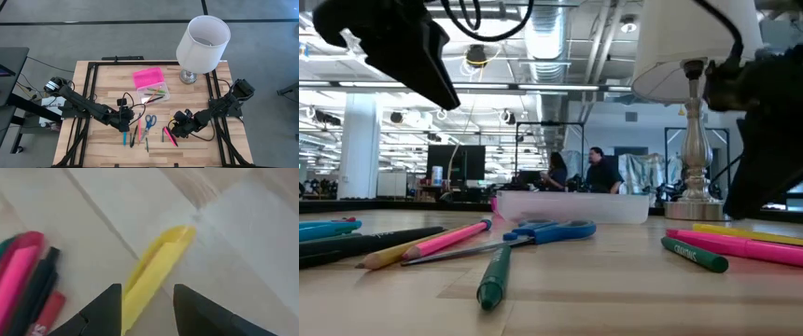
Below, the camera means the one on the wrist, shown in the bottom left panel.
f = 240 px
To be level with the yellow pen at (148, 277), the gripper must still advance 1.7 centimetres.
